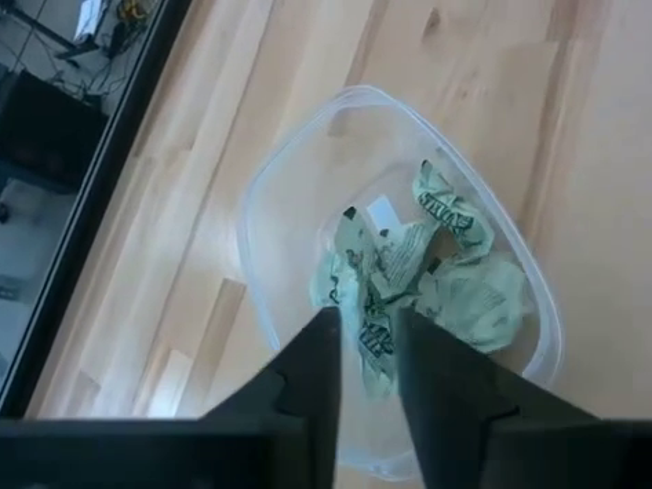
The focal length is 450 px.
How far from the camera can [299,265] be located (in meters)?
0.239

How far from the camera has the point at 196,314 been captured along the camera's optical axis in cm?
27.6

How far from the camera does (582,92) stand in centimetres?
17.9

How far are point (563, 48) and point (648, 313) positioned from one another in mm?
116

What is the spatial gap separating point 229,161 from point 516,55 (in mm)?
186

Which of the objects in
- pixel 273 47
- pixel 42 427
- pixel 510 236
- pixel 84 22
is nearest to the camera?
pixel 42 427

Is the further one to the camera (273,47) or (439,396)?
(273,47)

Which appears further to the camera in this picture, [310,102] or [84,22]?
[84,22]

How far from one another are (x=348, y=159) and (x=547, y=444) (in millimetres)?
210

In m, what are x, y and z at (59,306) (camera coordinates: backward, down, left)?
(-0.372, 0.052, 0.223)

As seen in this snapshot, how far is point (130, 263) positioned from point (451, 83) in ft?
0.848

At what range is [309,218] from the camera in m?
0.245

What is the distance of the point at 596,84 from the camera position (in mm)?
177

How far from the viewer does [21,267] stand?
2494mm

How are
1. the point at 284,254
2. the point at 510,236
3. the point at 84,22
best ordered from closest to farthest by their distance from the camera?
the point at 510,236 < the point at 284,254 < the point at 84,22

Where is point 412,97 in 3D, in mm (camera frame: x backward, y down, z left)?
(-229, -76, -44)

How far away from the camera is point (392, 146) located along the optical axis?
227 millimetres

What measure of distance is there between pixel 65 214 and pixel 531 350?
2.634 m

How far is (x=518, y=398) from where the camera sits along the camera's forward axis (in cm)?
6.3

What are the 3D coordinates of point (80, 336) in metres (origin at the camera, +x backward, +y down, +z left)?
(-0.349, 0.073, 0.193)

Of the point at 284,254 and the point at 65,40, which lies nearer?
the point at 284,254

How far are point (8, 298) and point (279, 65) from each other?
2.779 metres

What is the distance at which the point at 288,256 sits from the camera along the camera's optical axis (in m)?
0.245
